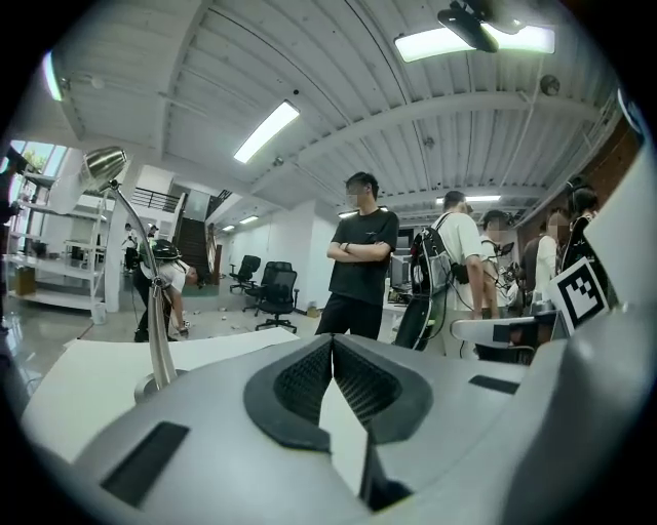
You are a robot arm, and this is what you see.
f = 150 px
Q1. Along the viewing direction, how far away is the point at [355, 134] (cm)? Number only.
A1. 147.7

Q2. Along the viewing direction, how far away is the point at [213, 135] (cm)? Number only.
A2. 152.7

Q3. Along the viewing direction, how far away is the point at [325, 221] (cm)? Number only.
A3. 365.7

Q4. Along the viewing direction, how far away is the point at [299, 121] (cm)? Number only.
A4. 148.1

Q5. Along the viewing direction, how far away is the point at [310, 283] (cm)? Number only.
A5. 332.2

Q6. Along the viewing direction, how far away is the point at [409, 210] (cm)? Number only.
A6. 354.1

